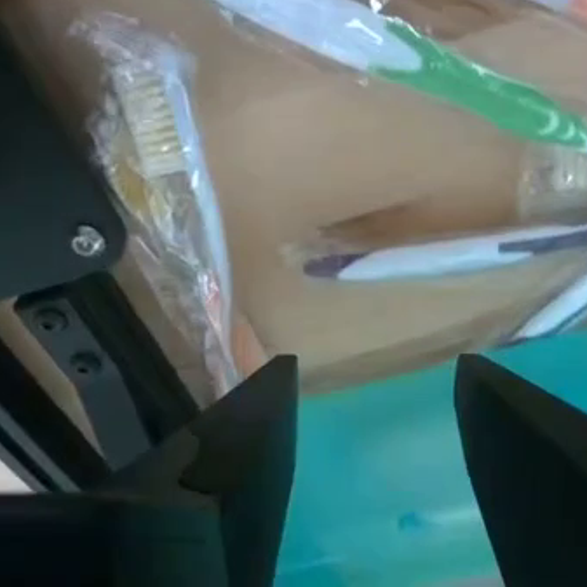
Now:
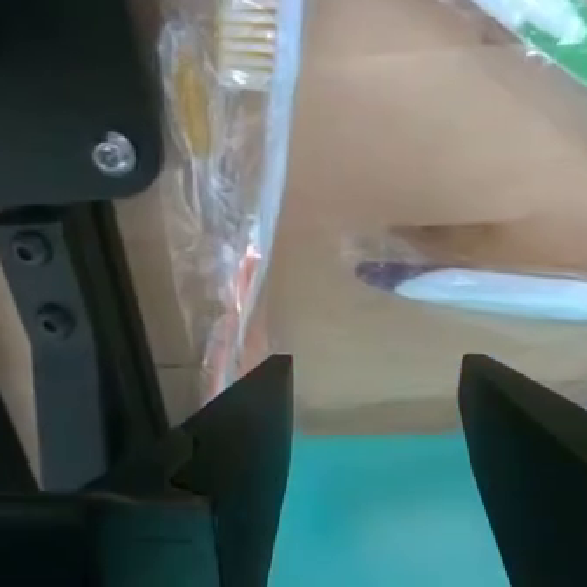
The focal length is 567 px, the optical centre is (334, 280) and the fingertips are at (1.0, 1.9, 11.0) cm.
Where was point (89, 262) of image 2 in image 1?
[97, 317]
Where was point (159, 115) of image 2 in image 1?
[113, 204]
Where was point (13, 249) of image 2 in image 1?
[38, 324]
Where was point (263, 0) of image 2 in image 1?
[160, 111]
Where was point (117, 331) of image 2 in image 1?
[134, 358]
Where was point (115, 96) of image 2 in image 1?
[76, 200]
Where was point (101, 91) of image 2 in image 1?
[64, 200]
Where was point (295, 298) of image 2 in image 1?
[263, 299]
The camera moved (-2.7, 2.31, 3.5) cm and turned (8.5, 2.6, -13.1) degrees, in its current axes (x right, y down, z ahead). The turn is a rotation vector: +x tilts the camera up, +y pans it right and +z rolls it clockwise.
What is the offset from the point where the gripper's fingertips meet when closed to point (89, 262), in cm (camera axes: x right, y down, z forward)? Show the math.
In image 1: (97, 317)
Lens distortion: small
Corrected for the turn = (97, 317) rotated by (-8.5, -2.6, 13.1) degrees = (51, 344)
Disparity in y = 344 − 262 = 82 px
Pixels from centre = 344 − 280 = 64 px
Depth = (focal length × move down − pixels from centre × move ahead) ÷ disparity = (567 × 2.31 − 64 × 3.5) ÷ 82 = (1309.77 − 224) ÷ 82 = 1085.77 ÷ 82 = 13.2 cm
Right of the camera = (x − centre x) × depth ÷ focal length = (89 − 334) × 13.2 ÷ 567 = -5.7 cm
Down from the camera = (y − centre y) × depth ÷ focal length = (262 − 280) × 13.2 ÷ 567 = -0.4 cm
From the fingertips = (right, down, depth) − fingertips = (-5.7, -0.4, 13.2) − (1.0, 1.9, 11.0) = (-6.7, -2.3, 2.2) cm
Would the fingertips close on that exact spot? no
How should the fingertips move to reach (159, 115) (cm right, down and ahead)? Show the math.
In image 1: (113, 204)
Lens distortion: small
Corrected for the turn = (113, 204) rotated by (-8.5, -2.6, 13.1) degrees = (100, 236)
Disparity in y = 236 − 115 = 121 px
Pixels from centre = 236 − 280 = -44 px
Depth = (focal length × move down − pixels from centre × move ahead) ÷ disparity = (567 × 2.31 − (-44) × 3.5) ÷ 121 = (1309.77 − (-154)) ÷ 121 = 1463.77 ÷ 121 = 12.1 cm
Right of the camera = (x − centre x) × depth ÷ focal length = (159 − 334) × 12.1 ÷ 567 = -3.7 cm
Down from the camera = (y − centre y) × depth ÷ focal length = (115 − 280) × 12.1 ÷ 567 = -3.5 cm
From the fingertips = (right, down, depth) − fingertips = (-3.7, -3.5, 12.1) − (1.0, 1.9, 11.0) = (-4.7, -5.4, 1.1) cm
Would the fingertips close on that exact spot? no
